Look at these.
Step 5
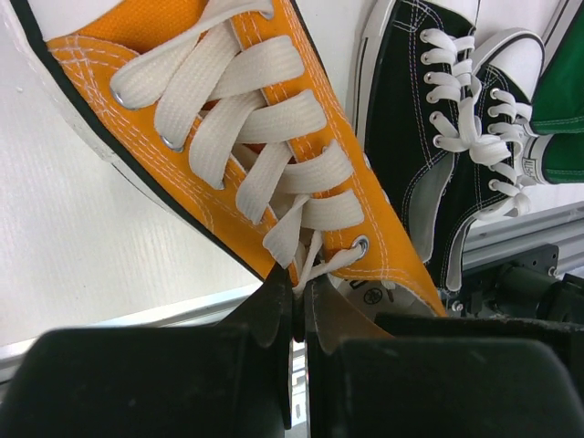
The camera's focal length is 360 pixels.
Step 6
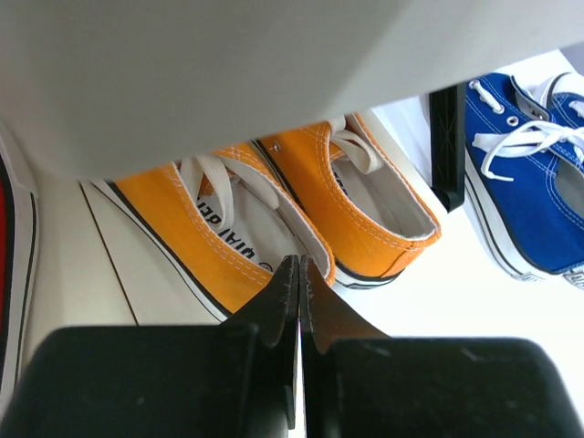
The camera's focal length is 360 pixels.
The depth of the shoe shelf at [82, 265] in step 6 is 0.195 meters.
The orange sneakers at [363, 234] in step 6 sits 0.180 meters from the camera.
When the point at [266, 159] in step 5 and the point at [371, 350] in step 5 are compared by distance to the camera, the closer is the point at [371, 350] in step 5.
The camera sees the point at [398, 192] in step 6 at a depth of 0.203 meters.
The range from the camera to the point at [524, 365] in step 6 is 0.031 meters.
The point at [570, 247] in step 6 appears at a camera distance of 0.261 meters.
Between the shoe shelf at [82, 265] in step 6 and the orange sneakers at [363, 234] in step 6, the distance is 0.154 meters.
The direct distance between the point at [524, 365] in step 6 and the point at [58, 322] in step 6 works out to 0.209 meters.
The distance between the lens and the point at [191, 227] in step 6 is 0.163 meters.
